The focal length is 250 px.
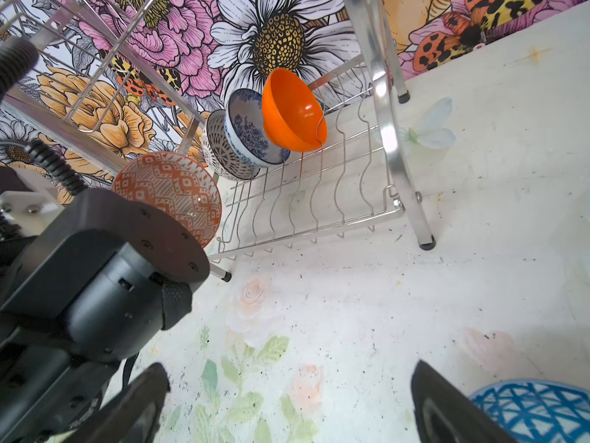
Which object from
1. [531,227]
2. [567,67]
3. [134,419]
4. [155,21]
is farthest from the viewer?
[155,21]

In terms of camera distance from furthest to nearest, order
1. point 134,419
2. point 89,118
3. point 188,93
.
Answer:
point 89,118 > point 188,93 > point 134,419

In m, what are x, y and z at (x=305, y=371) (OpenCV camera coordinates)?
(0.011, 0.163, 0.278)

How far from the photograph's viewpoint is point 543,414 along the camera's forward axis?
6.28 inches

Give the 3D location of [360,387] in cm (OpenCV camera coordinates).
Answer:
(6.5, 15.6, 24.1)

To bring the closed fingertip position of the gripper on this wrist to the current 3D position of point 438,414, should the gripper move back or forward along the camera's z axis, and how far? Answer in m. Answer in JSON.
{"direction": "back", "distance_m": 0.017}

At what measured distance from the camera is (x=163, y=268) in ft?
0.37

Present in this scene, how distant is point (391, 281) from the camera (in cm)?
27.4

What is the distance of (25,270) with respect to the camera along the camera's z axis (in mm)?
100

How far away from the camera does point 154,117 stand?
59.9 centimetres

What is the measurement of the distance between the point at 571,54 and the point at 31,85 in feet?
3.17

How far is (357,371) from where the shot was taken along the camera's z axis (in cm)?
25.0

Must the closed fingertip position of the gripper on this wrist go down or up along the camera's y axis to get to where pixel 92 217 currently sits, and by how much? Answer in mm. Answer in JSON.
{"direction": "up", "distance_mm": 57}

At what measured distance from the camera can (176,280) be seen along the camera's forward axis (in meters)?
0.12

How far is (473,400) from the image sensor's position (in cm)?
15.8

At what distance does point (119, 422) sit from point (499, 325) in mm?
266

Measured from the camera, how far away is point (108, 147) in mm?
723

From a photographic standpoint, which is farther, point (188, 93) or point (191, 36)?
point (188, 93)

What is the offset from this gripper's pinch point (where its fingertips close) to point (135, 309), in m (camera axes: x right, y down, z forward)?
(-0.073, -0.016, 0.023)

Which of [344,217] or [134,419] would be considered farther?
[344,217]

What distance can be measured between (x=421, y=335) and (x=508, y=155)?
0.20m

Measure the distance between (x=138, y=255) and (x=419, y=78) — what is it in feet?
1.45

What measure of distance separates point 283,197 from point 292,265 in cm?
13.1

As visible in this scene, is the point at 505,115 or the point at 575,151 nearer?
the point at 575,151

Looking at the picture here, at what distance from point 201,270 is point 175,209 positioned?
0.21 meters

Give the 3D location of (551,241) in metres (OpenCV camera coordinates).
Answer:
(0.220, 0.017, 0.219)

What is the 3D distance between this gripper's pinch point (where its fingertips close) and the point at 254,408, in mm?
257
